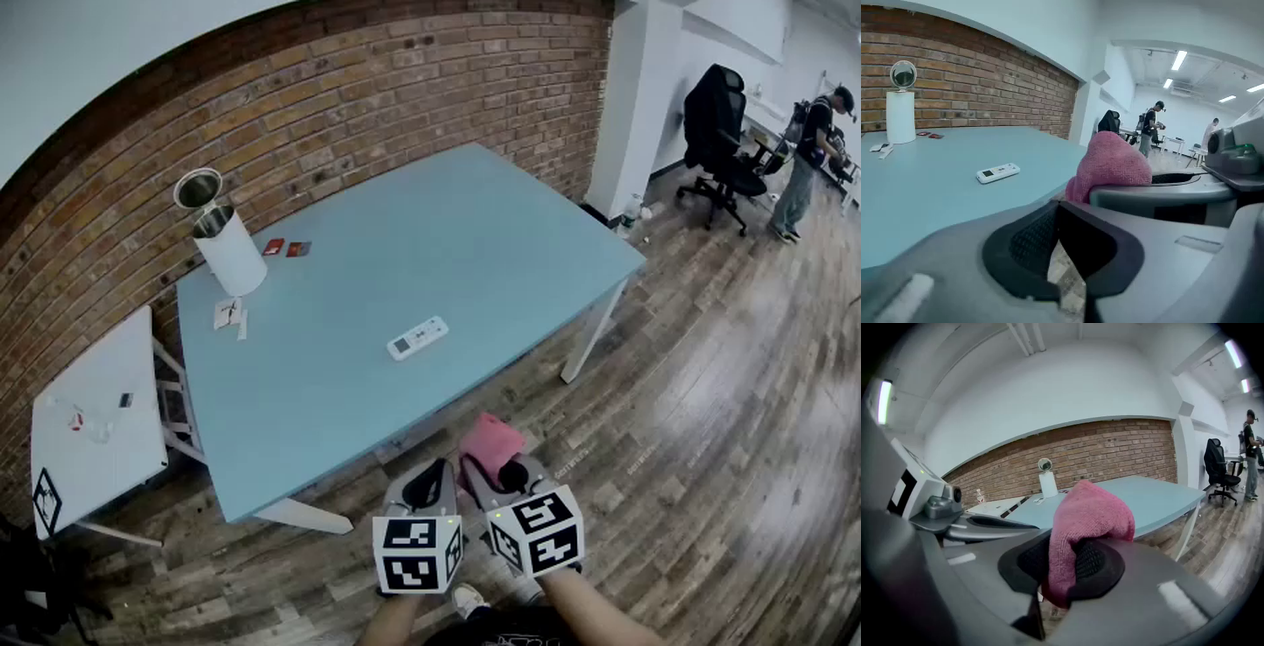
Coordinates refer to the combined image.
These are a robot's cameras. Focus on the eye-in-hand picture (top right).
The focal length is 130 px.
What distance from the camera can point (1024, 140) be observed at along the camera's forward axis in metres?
0.780

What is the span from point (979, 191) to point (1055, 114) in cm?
141.0

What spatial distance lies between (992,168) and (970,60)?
2.612 ft

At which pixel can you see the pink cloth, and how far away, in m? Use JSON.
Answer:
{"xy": [1111, 164], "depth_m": 0.110}

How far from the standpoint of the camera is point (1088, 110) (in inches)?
72.02

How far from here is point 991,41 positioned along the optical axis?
24.32 inches

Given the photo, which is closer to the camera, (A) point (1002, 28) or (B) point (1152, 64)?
(A) point (1002, 28)

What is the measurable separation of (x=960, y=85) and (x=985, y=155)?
0.580m

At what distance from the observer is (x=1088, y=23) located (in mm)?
1151

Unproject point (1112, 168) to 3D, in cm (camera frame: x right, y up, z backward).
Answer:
(4.2, -0.7, -10.9)

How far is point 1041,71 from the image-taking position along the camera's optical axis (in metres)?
1.100

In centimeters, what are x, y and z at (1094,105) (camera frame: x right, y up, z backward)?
(50.3, 86.3, -190.9)

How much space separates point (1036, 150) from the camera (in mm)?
667

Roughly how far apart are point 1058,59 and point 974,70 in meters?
0.799

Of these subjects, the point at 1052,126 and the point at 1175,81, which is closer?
the point at 1052,126

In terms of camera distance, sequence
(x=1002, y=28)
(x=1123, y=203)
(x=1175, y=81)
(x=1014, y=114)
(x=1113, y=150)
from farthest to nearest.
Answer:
(x=1175, y=81) > (x=1014, y=114) > (x=1002, y=28) > (x=1113, y=150) > (x=1123, y=203)

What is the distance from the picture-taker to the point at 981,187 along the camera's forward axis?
322mm

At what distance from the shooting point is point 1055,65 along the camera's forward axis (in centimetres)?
111.8
